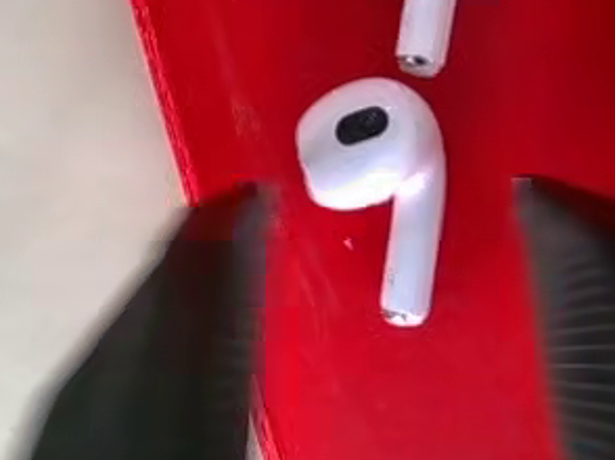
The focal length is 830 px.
The point at (469, 101) — depth (centimeters)?
The distance between the lens and the point at (469, 101) is 12.6 cm.

distance camera the point at (270, 164)
(Unit: centimeters)
The point at (270, 164) sits 12.7 cm from the camera.

How far is the point at (611, 7) from where the picture was taken (centimeters)?
Along the camera's viewing axis, the point at (611, 7) is 12.9 cm out.

Work out how far the point at (400, 195) is from the camera's viewpoint. (Unit: centimeters)
From the lens, the point at (400, 195) is about 13.4 cm away.

Could you work out the distance between the point at (400, 195) and the point at (611, 7) (centimeters)?
The Euclidean distance from the point at (400, 195) to the point at (611, 7) measures 4.6 cm.

how far away is the point at (385, 120) from the camera in this shot
(Unit: centimeters)
From the lens, the point at (385, 120) is about 12.6 cm away.

